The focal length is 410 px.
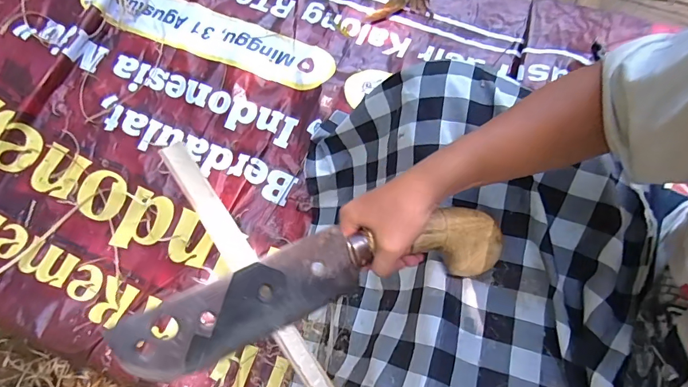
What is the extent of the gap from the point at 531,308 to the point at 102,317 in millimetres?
606

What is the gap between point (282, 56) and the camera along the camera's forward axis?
732 millimetres

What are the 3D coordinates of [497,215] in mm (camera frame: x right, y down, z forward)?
(178, 26, 473)

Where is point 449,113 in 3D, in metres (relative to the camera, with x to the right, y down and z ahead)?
(0.123, -0.094, 0.478)

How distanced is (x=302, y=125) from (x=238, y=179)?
142mm

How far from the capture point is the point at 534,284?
450 millimetres

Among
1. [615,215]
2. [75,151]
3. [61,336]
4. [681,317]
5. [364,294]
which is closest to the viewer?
[681,317]

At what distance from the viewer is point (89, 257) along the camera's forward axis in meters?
0.65

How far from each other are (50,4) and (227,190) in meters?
0.54

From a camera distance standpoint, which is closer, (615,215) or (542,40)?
(615,215)

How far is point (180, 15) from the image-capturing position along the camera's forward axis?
779mm

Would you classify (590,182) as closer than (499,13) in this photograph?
Yes

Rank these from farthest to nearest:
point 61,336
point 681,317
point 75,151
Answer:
point 75,151 → point 61,336 → point 681,317

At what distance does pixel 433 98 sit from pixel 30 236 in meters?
0.66

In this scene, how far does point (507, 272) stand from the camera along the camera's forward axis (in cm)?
45.6

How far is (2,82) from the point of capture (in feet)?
2.43

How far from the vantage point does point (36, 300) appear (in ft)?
2.06

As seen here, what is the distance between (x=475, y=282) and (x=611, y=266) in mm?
132

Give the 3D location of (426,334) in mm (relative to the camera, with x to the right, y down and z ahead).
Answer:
(84, 144, 417)

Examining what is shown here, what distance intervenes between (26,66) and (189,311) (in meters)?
0.69

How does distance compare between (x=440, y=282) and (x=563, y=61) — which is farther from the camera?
(x=563, y=61)

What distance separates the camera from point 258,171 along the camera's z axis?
67.8cm

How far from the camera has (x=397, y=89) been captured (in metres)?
0.53
